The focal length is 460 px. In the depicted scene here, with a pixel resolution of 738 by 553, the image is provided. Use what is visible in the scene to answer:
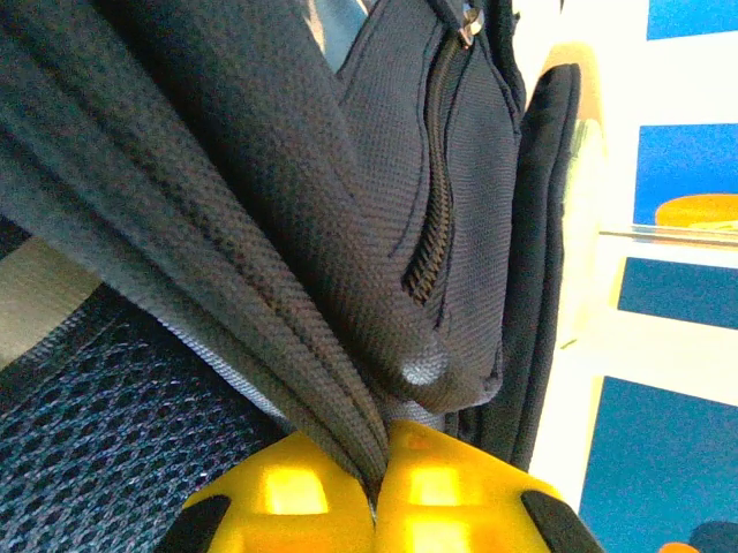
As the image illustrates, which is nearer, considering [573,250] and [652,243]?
[573,250]

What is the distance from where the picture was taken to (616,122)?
0.550m

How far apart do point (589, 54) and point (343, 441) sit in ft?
1.736

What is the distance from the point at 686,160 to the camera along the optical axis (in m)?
0.572

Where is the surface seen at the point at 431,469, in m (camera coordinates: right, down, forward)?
(0.010, 0.031, 0.071)

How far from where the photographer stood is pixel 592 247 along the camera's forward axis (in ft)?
1.852

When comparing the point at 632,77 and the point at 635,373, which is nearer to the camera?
the point at 632,77

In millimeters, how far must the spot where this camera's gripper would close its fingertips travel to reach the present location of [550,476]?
717

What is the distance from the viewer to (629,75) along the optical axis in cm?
48.1

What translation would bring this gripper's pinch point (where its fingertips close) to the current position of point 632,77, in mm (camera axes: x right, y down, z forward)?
(281, -248, 389)

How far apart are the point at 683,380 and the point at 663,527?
0.206 metres

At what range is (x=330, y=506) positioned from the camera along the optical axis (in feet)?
0.220

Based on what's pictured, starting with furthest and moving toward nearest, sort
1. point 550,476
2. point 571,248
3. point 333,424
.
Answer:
point 550,476 > point 571,248 > point 333,424

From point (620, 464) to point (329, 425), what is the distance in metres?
0.742

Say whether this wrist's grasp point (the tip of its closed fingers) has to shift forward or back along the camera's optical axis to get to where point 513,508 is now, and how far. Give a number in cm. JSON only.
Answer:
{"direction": "back", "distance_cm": 3.4}

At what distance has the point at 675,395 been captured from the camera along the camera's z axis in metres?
0.665

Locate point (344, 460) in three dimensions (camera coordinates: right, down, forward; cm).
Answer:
(-0.4, 3.0, 7.3)

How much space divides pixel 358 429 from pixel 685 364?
0.772 m

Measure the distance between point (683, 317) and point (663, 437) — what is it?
0.186 meters

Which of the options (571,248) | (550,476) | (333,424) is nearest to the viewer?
(333,424)

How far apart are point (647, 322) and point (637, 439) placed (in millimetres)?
183

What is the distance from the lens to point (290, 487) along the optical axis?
0.233ft

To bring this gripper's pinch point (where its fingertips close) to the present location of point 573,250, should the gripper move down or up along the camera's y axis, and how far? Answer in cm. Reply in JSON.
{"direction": "up", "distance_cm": 6.1}

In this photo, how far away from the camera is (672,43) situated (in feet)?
1.420

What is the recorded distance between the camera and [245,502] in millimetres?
62

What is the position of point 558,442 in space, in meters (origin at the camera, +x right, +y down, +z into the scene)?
(0.296, 0.262, 0.706)

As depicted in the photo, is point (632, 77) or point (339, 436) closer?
point (339, 436)
